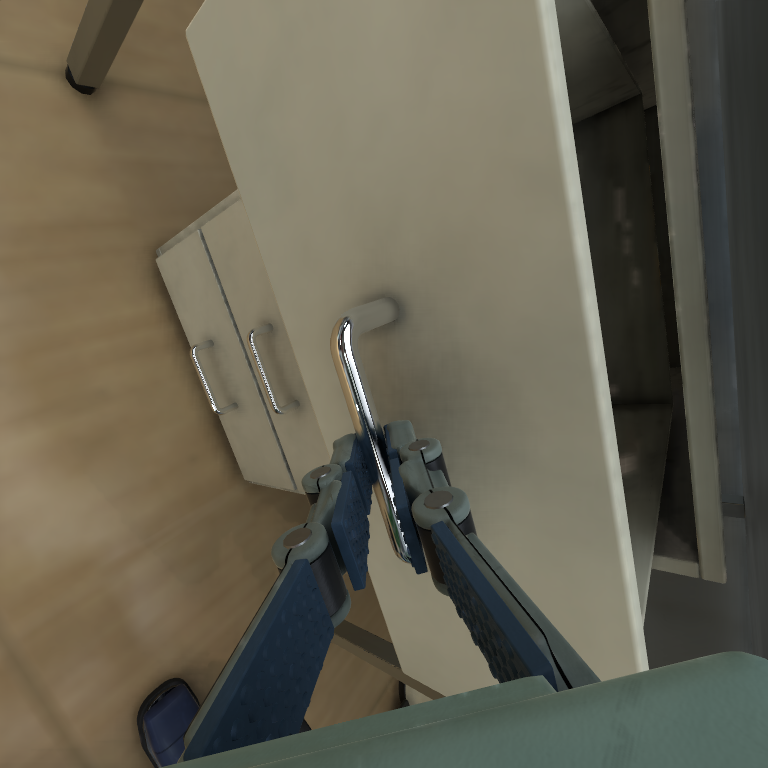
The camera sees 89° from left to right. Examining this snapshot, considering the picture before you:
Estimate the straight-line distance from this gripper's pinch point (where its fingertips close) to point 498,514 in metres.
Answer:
0.073

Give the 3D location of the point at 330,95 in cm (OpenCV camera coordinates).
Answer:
(-2.3, -12.6, 16.8)

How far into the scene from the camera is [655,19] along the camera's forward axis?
240 millimetres

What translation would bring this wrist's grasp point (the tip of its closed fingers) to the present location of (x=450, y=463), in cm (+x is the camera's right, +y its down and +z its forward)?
(3.7, 0.5, 3.6)

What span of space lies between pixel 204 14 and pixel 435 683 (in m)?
0.441

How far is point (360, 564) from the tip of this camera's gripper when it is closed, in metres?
0.051

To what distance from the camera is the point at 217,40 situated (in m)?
0.195

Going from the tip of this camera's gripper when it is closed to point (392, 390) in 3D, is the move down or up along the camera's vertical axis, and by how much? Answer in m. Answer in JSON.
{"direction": "up", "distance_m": 0.033}

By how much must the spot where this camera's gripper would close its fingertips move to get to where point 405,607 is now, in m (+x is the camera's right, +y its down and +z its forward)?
(0.018, 0.124, 0.111)

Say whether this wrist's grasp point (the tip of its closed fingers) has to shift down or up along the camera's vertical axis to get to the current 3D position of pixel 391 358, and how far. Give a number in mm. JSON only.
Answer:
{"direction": "up", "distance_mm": 50}

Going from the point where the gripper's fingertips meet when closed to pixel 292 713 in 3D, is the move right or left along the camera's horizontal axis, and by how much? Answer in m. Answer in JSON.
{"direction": "left", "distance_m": 0.017}

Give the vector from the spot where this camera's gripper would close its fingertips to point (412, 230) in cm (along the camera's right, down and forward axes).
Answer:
(1.5, -10.4, 0.2)

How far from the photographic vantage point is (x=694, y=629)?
1061 millimetres

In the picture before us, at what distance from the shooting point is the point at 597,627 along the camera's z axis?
18.4 centimetres

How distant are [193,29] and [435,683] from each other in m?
0.442

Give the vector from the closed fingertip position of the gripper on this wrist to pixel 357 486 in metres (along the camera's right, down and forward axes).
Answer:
(-0.008, 0.004, -0.014)

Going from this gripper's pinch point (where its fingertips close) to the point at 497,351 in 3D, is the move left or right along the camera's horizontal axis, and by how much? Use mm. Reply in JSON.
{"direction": "right", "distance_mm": 51}

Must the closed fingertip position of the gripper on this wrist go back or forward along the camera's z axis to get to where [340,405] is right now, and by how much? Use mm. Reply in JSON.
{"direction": "forward", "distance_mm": 74}

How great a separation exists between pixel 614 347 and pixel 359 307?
564mm

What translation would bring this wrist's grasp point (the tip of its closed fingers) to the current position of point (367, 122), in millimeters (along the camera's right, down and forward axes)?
(-5, -147, -4)
